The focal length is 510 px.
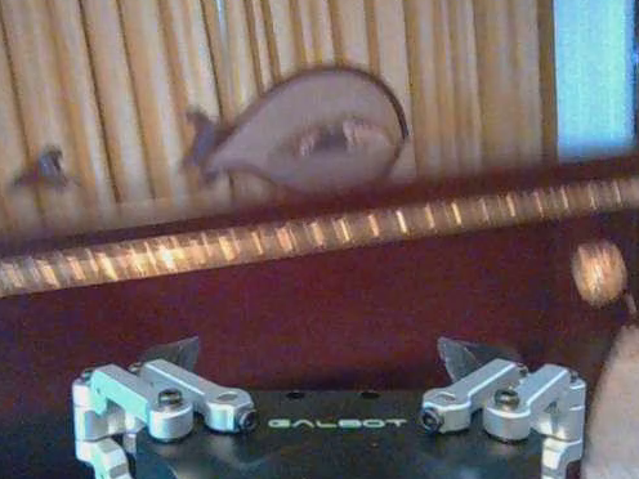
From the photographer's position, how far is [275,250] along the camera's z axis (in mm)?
374

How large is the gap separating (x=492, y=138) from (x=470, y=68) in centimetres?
36.9

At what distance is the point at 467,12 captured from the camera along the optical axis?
246.8 centimetres

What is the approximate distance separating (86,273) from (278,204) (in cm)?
15.0

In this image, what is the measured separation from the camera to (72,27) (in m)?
2.201

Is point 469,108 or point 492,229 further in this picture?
point 469,108

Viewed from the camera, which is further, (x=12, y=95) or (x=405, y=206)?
(x=12, y=95)

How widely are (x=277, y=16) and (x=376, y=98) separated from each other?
78.8 centimetres

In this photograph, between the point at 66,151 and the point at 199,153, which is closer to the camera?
the point at 199,153

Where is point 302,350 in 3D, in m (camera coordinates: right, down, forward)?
(-0.014, 0.088, 0.399)

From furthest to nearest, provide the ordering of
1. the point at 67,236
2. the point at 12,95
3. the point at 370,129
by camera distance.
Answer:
the point at 12,95, the point at 370,129, the point at 67,236

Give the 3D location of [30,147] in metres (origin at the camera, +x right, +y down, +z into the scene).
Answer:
(-1.356, -0.433, 2.284)

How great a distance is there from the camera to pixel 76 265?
360mm

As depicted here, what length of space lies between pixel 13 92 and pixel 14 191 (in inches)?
27.35

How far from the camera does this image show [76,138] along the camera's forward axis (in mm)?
2301

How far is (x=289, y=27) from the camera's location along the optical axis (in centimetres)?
236.6

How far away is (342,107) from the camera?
1871 mm

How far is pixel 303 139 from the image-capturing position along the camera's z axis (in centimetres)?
169.1

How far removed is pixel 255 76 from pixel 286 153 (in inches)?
33.26

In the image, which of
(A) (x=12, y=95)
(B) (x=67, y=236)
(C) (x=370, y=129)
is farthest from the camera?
(A) (x=12, y=95)

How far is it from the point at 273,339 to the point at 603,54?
194.2cm

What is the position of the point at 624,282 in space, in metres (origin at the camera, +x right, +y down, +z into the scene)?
(0.247, 0.035, 0.419)

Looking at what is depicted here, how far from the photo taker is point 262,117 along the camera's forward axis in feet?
6.199
